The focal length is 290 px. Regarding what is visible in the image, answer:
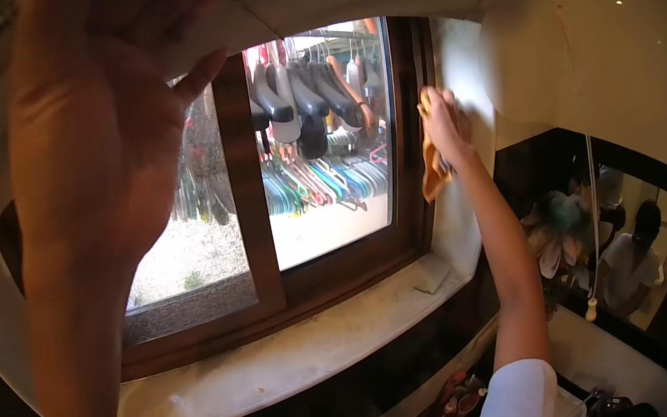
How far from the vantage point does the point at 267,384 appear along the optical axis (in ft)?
1.122

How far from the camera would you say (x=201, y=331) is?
0.371m

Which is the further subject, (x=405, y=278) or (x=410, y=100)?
(x=405, y=278)

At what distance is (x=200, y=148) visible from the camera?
0.308 metres

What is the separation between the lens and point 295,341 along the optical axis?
424 mm

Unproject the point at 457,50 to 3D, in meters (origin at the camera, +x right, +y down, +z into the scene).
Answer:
(0.224, -0.266, 0.407)

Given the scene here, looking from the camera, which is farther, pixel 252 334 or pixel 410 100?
pixel 410 100

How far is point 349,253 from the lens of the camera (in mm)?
517

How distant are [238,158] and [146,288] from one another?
214mm

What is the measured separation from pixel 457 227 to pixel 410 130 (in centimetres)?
21.7

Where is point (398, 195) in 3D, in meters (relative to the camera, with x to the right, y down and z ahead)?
(0.124, -0.024, 0.540)

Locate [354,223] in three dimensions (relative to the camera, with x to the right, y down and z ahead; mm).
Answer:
(74, 53, 1009)

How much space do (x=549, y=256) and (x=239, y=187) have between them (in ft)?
2.167

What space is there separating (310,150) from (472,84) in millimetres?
302

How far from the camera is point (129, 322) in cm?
30.6

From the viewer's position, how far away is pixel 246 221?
0.359 meters

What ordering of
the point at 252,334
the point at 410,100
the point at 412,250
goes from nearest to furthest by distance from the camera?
1. the point at 252,334
2. the point at 410,100
3. the point at 412,250

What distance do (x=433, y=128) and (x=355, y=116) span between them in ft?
0.489

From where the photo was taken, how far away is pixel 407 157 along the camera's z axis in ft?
1.701

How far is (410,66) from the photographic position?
44.1 cm

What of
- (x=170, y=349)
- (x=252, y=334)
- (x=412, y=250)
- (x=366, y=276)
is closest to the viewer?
(x=170, y=349)

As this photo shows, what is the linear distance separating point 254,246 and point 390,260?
0.980ft
